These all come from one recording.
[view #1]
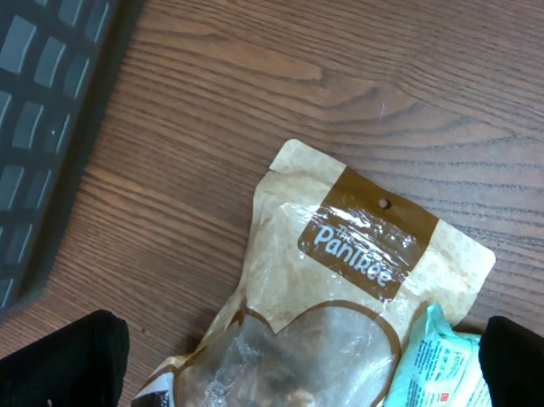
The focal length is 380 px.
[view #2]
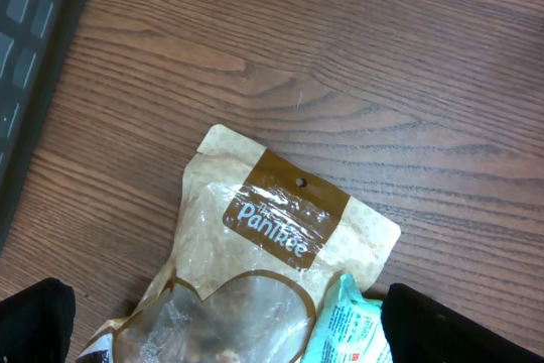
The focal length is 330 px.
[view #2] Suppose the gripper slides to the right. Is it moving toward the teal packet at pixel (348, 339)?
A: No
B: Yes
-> B
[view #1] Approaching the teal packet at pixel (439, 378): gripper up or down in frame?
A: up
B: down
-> B
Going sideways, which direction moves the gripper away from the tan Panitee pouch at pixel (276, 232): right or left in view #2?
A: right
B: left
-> B
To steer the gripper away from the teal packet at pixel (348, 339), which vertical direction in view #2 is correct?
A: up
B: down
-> A
